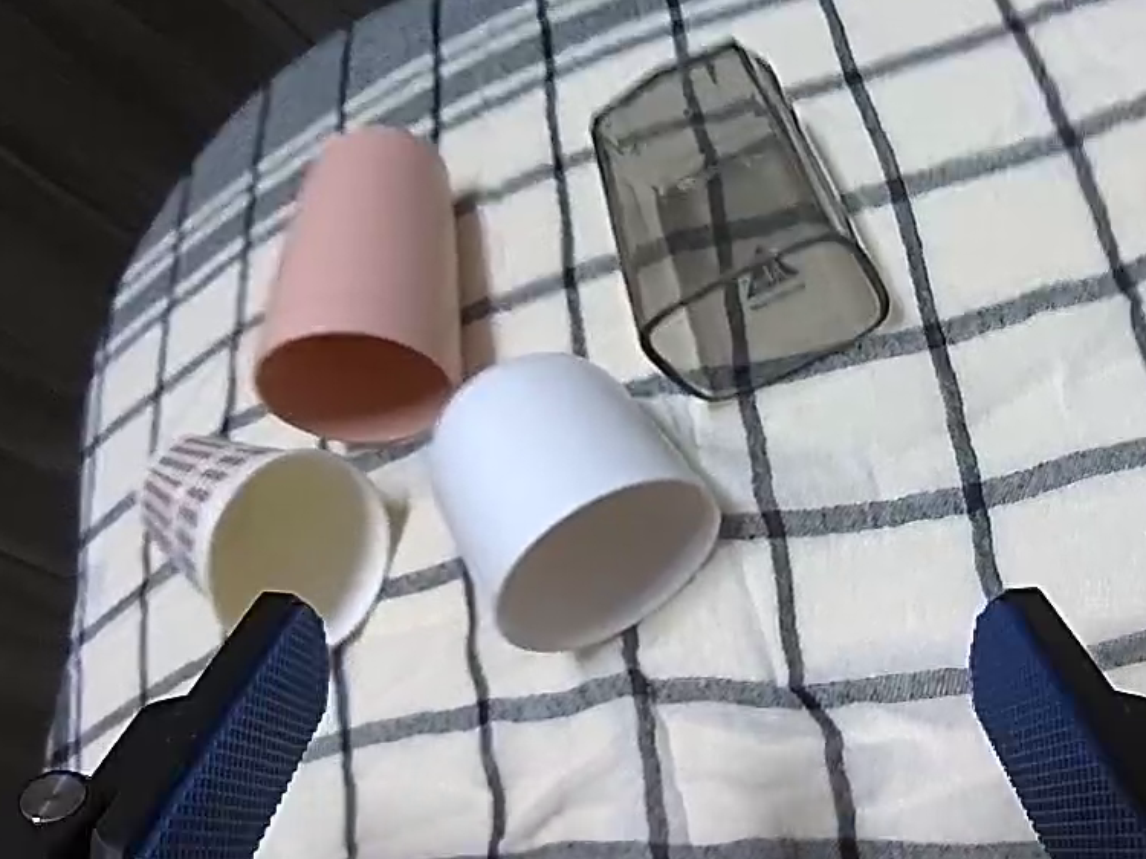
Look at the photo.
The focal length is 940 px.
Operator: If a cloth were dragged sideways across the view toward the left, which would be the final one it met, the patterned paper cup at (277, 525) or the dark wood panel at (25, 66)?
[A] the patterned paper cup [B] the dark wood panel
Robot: [B]
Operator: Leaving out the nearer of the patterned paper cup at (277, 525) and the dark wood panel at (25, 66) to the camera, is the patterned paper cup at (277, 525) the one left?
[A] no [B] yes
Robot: [A]
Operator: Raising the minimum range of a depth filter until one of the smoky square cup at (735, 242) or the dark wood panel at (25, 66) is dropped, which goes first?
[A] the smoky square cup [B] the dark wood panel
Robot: [A]
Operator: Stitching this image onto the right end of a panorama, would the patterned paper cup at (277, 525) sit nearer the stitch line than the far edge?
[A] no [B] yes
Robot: [B]
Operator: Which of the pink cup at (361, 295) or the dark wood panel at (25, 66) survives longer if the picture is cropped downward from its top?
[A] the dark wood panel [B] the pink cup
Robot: [B]
